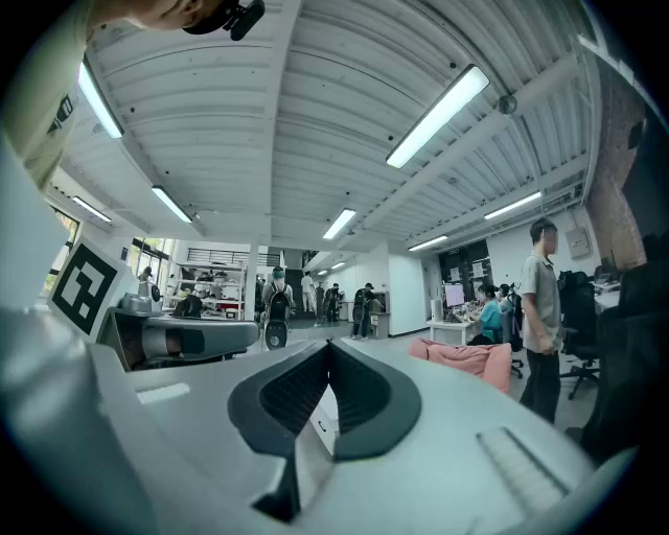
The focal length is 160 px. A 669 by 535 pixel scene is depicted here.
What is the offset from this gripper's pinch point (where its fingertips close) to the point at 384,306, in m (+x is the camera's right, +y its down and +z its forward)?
(1.591, 1.203, 4.295)

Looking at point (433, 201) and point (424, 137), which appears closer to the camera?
point (424, 137)

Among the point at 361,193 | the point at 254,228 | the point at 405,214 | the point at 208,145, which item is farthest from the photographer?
the point at 254,228

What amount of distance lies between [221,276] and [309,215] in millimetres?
2596

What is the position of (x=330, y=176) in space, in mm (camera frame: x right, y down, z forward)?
(19, -1308, 2205)

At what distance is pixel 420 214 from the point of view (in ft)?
10.62

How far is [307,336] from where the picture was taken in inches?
169.59

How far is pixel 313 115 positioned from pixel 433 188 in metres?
2.25

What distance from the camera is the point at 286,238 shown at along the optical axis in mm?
4605

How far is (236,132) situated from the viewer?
135.3cm

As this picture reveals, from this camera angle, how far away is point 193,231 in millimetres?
3555

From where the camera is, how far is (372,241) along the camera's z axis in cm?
495.7

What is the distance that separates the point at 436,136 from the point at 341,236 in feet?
11.21

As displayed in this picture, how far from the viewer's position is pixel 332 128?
1.43 metres

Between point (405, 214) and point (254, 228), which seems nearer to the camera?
point (405, 214)

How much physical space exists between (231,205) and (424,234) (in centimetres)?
490.5

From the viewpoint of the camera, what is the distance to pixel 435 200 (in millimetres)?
2658

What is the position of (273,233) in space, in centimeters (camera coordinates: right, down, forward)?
(-156.5, -83.6, 426.0)

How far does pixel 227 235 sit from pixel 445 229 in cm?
594.4

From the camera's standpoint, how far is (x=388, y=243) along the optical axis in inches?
182.95

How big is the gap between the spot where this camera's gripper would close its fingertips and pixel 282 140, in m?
2.15

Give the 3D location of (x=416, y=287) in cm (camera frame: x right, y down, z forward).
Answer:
(278.5, 78.2, 470.1)

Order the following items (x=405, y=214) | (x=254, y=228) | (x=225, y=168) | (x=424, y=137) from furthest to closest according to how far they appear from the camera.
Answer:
(x=254, y=228) → (x=405, y=214) → (x=225, y=168) → (x=424, y=137)

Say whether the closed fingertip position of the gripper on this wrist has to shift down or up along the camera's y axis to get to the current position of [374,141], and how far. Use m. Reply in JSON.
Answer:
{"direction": "up", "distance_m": 1.503}

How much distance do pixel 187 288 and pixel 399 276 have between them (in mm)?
6108

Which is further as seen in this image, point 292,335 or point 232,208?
point 292,335

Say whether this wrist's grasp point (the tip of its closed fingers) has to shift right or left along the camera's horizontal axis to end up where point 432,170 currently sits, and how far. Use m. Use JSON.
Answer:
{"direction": "right", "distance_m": 1.403}
